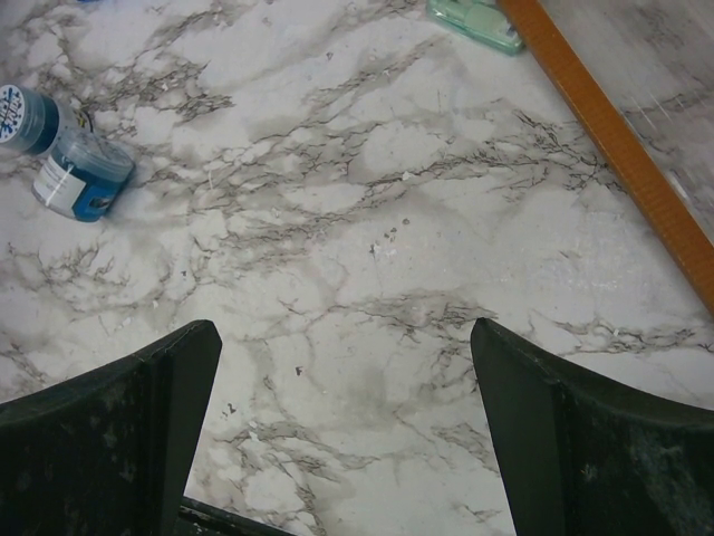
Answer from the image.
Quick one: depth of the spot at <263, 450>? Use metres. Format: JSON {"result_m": 0.387}
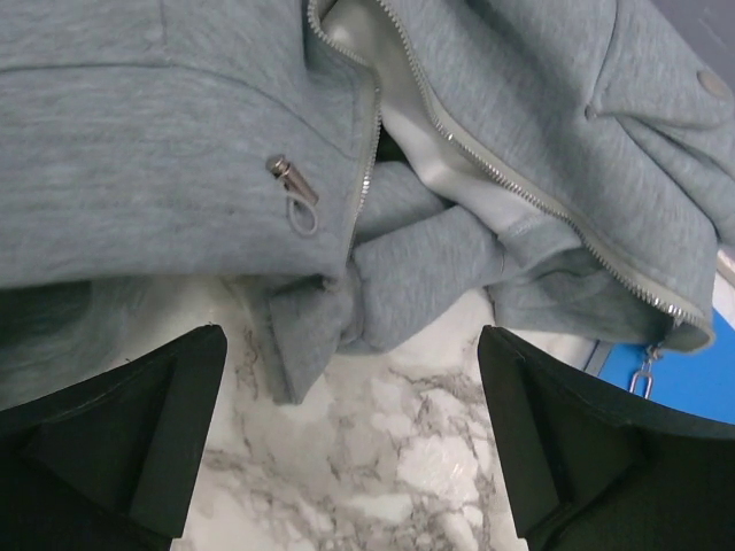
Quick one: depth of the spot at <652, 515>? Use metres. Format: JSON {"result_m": 0.063}
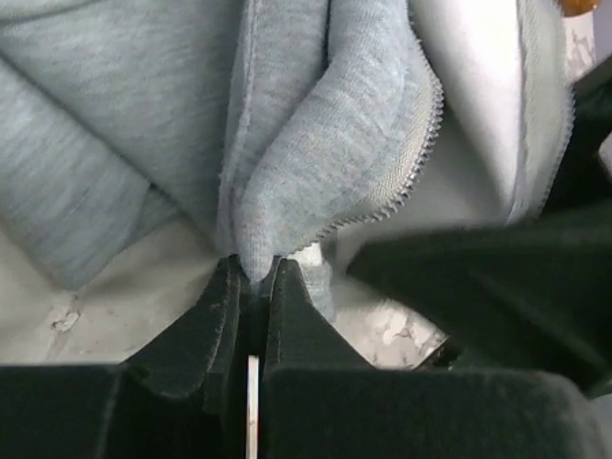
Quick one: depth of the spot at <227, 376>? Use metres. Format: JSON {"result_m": 0.074}
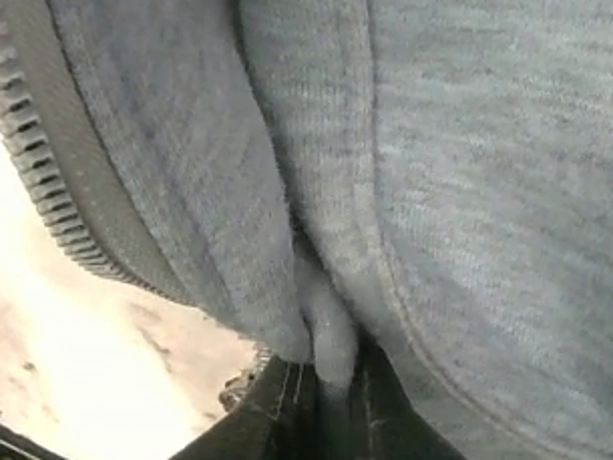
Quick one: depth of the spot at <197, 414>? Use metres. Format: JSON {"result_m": 0.161}
